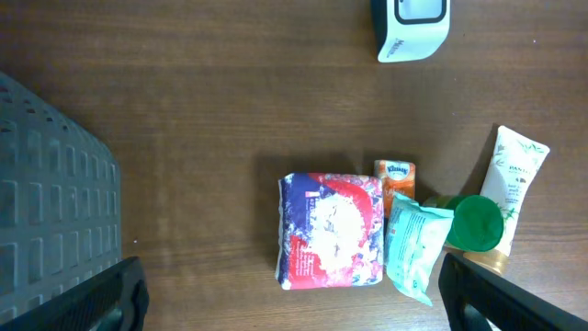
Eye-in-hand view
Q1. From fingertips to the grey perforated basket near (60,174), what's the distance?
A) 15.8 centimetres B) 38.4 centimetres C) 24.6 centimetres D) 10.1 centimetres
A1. C)

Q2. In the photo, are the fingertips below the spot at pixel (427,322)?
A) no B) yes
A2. A)

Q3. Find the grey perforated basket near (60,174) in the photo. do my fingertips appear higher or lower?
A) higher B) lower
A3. B)

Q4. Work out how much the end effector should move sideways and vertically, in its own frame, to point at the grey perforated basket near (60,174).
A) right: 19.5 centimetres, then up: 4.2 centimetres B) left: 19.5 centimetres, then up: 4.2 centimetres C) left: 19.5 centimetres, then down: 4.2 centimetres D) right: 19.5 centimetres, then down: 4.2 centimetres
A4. C)

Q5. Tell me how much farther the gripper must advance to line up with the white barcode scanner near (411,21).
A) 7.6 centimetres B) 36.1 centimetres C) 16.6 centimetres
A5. B)

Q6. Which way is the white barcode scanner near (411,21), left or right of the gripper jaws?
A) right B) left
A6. A)

